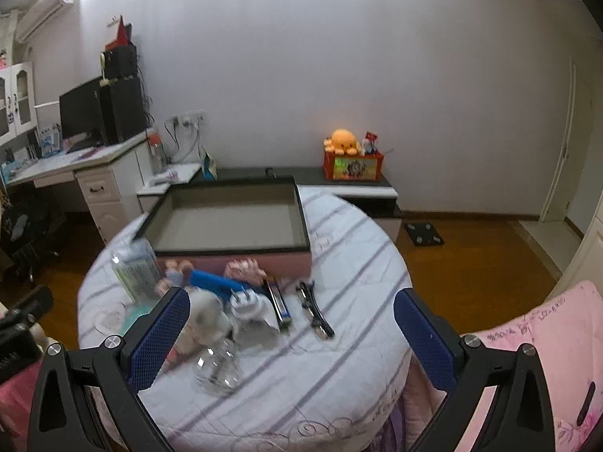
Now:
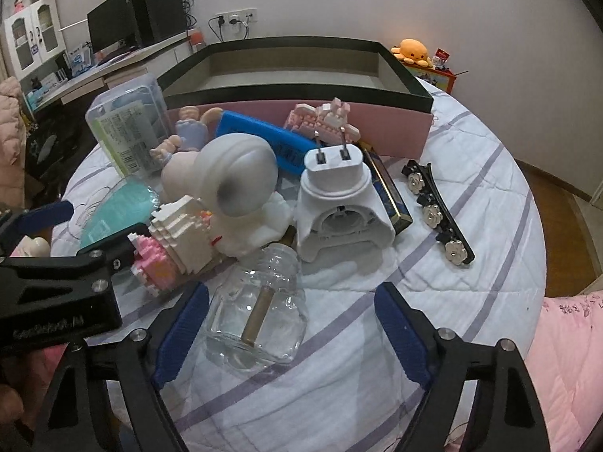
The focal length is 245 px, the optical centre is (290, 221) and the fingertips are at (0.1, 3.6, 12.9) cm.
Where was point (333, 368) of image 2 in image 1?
[258, 389]
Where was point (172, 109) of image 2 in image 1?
[159, 259]
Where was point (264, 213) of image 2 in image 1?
[217, 324]
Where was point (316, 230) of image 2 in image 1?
[243, 329]
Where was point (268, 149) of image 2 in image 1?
[215, 298]
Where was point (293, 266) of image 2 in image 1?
[232, 347]
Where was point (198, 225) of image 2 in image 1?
[186, 333]
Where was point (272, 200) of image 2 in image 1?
[220, 318]
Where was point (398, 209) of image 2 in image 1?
[282, 317]
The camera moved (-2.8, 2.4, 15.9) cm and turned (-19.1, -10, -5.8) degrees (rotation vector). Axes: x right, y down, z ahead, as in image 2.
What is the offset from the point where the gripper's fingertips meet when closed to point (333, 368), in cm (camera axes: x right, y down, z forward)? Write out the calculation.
Same point in image 1: (258, 389)
Lens distortion: too large to triangulate
Estimated depth ≈ 10.1 cm
Right of the camera ≈ 2.1 cm
Down from the camera ≈ 7.1 cm
From the fingertips = (right, down, depth) − fingertips = (2.1, 7.1, 10.1) − (0.1, 3.6, 12.9) = (2.0, 3.5, -2.8) cm
Would closing now pinch that exact spot? no
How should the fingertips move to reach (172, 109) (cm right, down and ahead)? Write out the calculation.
Same point in image 1: (159, 259)
Lens distortion: too large to triangulate
Estimated depth ≈ 18.0 cm
Right of the camera ≈ -10.4 cm
Down from the camera ≈ -9.7 cm
From the fingertips = (right, down, depth) − fingertips = (-10.4, -9.7, 18.0) − (0.1, 3.6, 12.9) = (-10.5, -13.3, 5.1) cm
Would closing now pinch that exact spot? no
